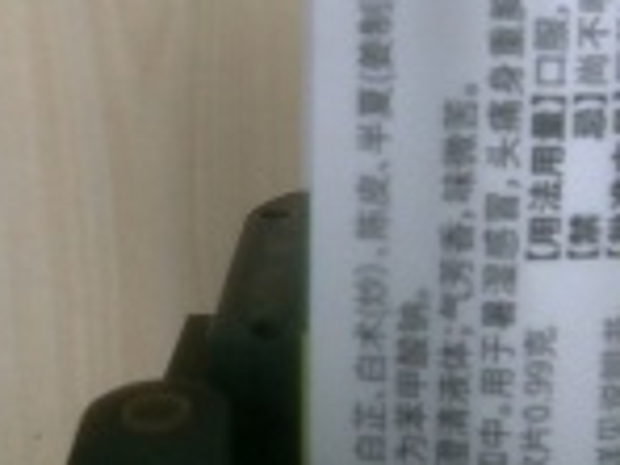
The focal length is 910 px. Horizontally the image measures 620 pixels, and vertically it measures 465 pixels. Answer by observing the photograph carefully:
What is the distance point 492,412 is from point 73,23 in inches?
7.46

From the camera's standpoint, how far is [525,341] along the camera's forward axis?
64 millimetres

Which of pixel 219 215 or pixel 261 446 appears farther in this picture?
pixel 219 215

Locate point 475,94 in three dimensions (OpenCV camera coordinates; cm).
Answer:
(1.1, -0.9, 5.9)

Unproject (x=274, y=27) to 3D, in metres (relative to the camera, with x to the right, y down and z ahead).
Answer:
(-0.009, -0.052, 0.230)

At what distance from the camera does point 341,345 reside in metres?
0.07

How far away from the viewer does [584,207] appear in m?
0.06

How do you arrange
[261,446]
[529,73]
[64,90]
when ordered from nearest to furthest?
[529,73] < [261,446] < [64,90]

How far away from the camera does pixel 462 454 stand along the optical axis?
6.6 centimetres

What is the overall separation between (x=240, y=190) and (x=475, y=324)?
175 millimetres

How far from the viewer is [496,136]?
2.36 inches

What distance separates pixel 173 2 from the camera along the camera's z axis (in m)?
0.23

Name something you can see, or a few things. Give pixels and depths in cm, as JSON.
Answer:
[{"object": "small white-and-green box", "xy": [529, 182], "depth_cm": 6.1}]

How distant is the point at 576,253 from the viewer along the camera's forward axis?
2.45 inches

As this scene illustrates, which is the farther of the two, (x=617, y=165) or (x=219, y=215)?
(x=219, y=215)

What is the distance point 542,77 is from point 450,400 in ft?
0.08

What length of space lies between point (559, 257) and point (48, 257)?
193 mm

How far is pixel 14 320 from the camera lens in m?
0.24
